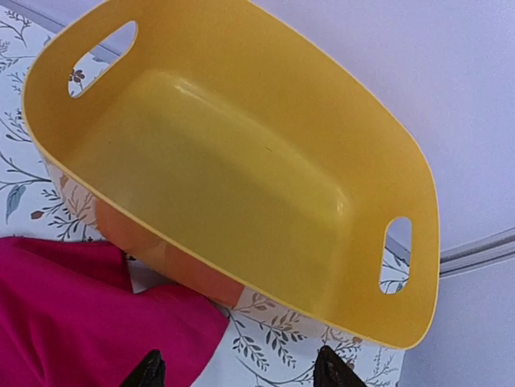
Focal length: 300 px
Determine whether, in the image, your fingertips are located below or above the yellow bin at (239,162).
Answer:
below
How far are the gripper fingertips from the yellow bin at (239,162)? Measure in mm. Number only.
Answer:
214
